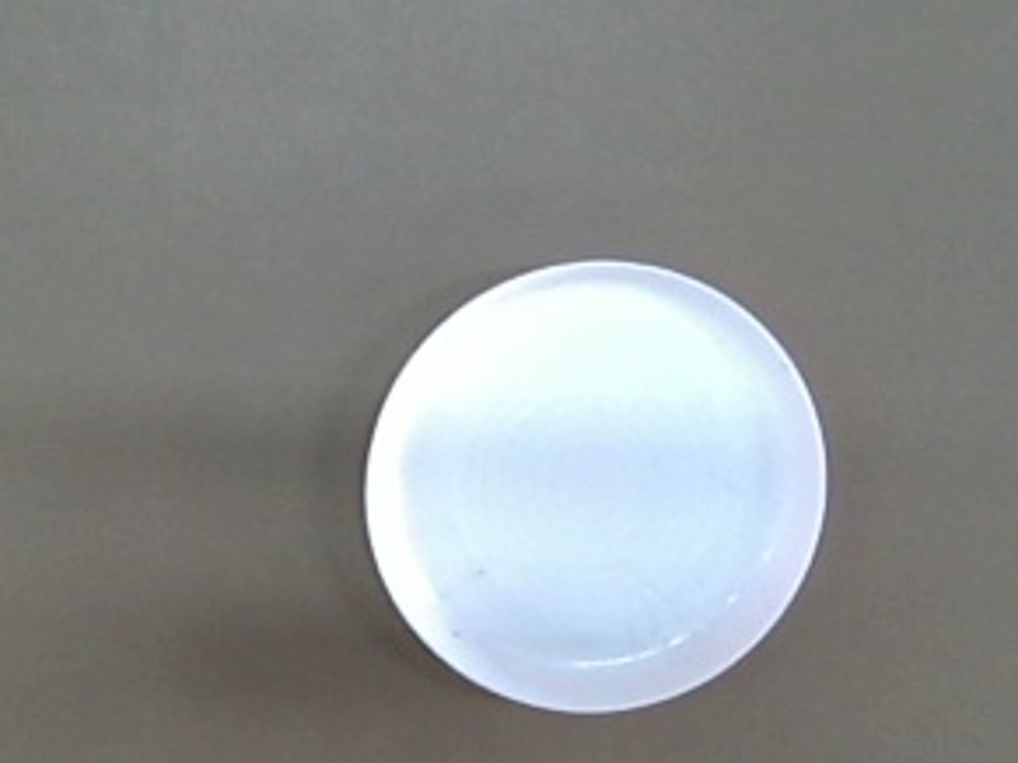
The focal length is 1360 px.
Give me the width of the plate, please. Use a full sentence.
The plate is approximately 0.186 meters in width.

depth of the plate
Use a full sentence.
The range from the camera to the plate is 0.553 meters.

